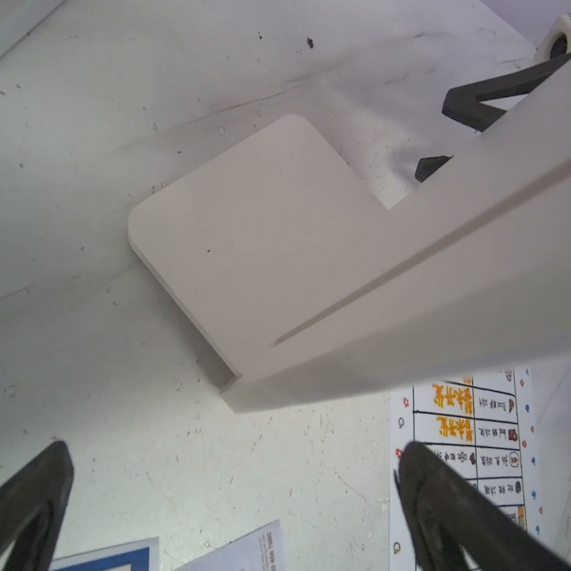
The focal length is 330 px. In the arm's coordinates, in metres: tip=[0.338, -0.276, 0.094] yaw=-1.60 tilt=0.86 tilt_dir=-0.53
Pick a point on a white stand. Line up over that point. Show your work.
White stand: at (251, 250)
Where the gripper would land: (167, 423)
Offset right in the picture ~ 0.045 m
Offset up in the picture ~ 0.087 m
Picture right, in the arm's axes = (cos(yaw), sin(yaw)) = (cos(-1.60), sin(-1.60)) = (-0.029, -1.000)
Picture up, in the arm's axes = (-sin(yaw), cos(yaw)) = (1.000, -0.029)
Move = offset right * picture right + offset up * picture up = 0.045 * (-0.029, -1.000) + 0.087 * (1.000, -0.029) = (0.086, -0.048) m
New position = tip + move = (0.338, -0.276) + (0.086, -0.048) = (0.424, -0.324) m
Length of the move = sqrt(0.086**2 + (-0.048)**2) = 0.098 m
Lined up already (within 0.02 m)? 0.098 >= 0.02, so no
